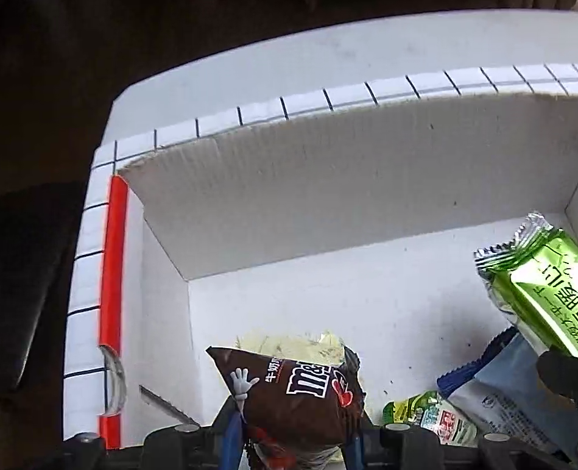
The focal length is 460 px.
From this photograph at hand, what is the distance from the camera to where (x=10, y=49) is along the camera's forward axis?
7.496ft

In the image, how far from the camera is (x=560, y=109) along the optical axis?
0.697 feet

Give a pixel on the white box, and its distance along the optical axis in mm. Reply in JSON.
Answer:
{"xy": [357, 185], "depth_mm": 250}

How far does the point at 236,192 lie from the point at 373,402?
13.6cm

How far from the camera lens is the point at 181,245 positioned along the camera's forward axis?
0.267m

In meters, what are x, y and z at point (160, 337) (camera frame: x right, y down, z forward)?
(-0.065, 0.050, 0.219)

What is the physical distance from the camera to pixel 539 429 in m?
0.183

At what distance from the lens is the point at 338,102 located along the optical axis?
0.382m

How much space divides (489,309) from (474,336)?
0.021 meters

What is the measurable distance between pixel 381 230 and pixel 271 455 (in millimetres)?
184

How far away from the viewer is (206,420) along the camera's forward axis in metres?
0.244

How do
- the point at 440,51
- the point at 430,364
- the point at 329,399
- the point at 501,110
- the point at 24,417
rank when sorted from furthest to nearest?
the point at 24,417 > the point at 440,51 > the point at 430,364 > the point at 501,110 > the point at 329,399

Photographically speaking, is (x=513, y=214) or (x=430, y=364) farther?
(x=513, y=214)

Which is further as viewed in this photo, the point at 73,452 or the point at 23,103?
the point at 23,103

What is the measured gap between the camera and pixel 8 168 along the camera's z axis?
1576mm

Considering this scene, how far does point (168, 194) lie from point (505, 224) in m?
0.217

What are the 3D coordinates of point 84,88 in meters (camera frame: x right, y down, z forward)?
(-0.871, -0.656, 1.772)

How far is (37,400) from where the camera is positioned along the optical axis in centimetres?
101.0
